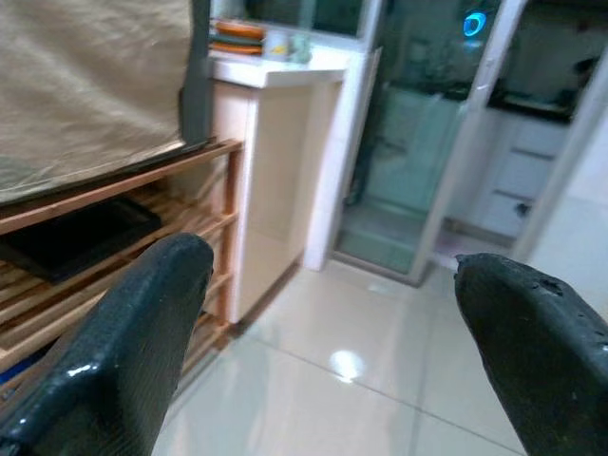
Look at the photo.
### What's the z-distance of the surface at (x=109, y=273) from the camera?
Approx. 0.71 metres

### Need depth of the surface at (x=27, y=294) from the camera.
Approx. 0.59 metres

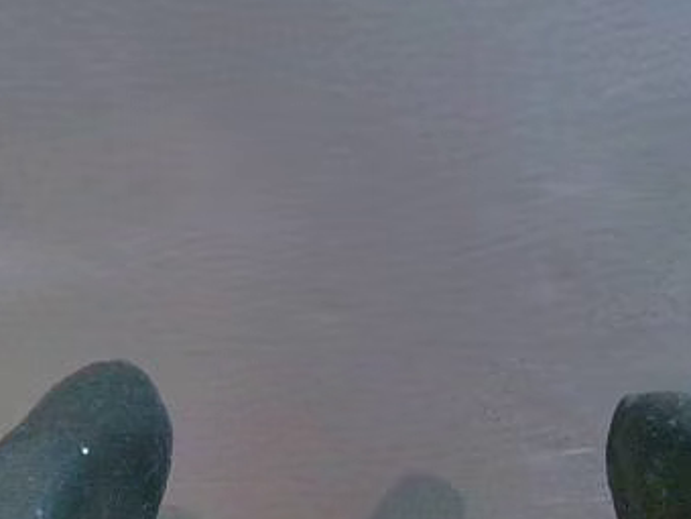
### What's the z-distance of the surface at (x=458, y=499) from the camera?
Approx. 0.17 metres

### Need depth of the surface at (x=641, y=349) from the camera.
Approx. 0.15 metres

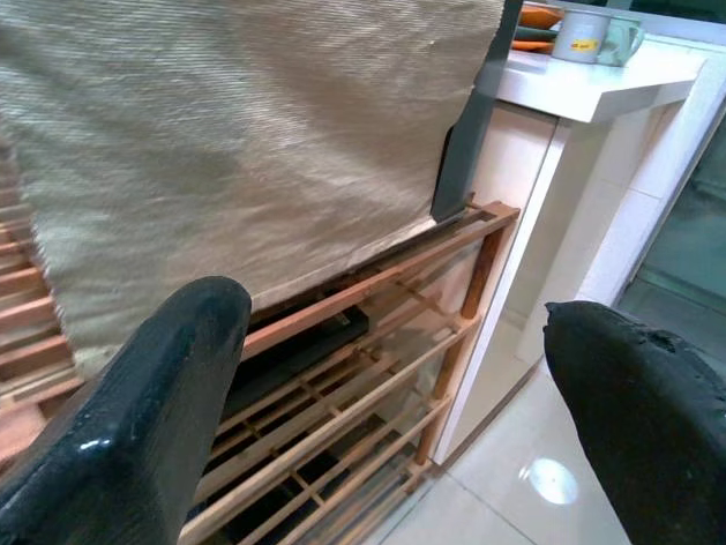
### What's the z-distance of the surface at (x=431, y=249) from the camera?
Approx. 0.49 metres

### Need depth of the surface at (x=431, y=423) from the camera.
Approx. 0.81 metres

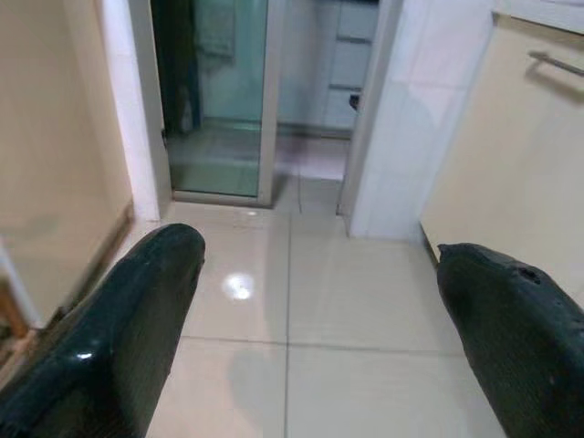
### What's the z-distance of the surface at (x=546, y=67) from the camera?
Approx. 0.70 metres

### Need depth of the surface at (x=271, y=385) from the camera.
Approx. 0.81 metres

